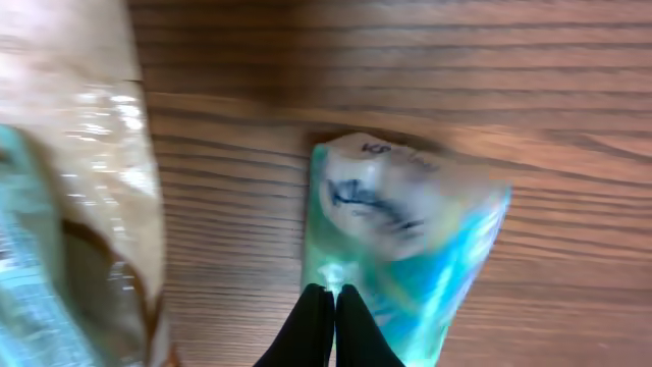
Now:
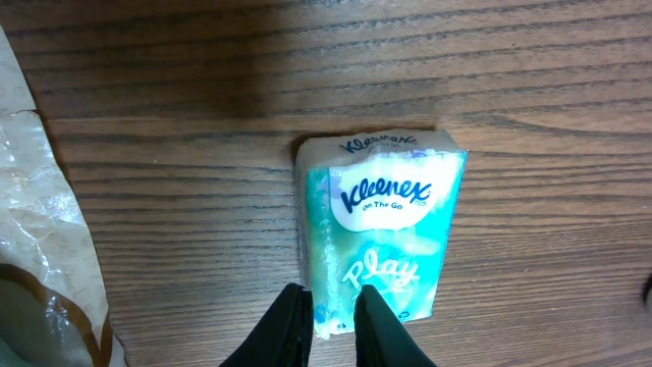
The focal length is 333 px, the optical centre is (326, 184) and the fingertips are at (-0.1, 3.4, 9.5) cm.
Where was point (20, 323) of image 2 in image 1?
[90, 282]
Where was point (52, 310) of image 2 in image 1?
[117, 274]
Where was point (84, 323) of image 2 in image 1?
[141, 291]
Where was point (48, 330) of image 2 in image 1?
[111, 293]
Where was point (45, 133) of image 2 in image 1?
[144, 104]
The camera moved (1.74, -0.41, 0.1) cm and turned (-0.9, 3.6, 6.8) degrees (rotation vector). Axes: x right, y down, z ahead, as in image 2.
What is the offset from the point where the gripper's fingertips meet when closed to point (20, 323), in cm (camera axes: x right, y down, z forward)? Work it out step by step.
Match in image 1: (90, 282)
Lens distortion: small
With the camera's turn undone = (90, 282) rotated by (0.9, -3.6, -6.8) degrees = (72, 310)
Disparity in x = 72 - 20 = 52 px
Pixels from centre = 72 - 326 = -254 px
Depth = (focal length · move right - pixels from centre · move ahead) / disparity = (333 · 1.74 - (-254) · 0.1) / 52 = (579.42 - (-25.4)) / 52 = 604.82 / 52 = 11.6 cm
Right of the camera ≈ -10.8 cm
Down from the camera ≈ 4.9 cm
From the fingertips = (right, down, depth) - fingertips = (-10.8, 4.9, 11.6) - (-0.1, 3.4, 9.5) = (-10.7, 1.5, 2.1) cm
Would closing now pinch that exact spot? no
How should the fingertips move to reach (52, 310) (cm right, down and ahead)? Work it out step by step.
Match in image 1: (117, 274)
Lens distortion: small
With the camera's turn undone = (117, 274) rotated by (0.9, -3.6, -6.8) degrees = (100, 298)
Disparity in x = 100 - 52 = 48 px
Pixels from centre = 100 - 326 = -226 px
Depth = (focal length · move right - pixels from centre · move ahead) / disparity = (333 · 1.74 - (-226) · 0.1) / 48 = (579.42 - (-22.6)) / 48 = 602.02 / 48 = 12.5 cm
Right of the camera ≈ -10.5 cm
Down from the camera ≈ 4.8 cm
From the fingertips = (right, down, depth) - fingertips = (-10.5, 4.8, 12.5) - (-0.1, 3.4, 9.5) = (-10.4, 1.4, 3.0) cm
Would closing now pinch that exact spot? no
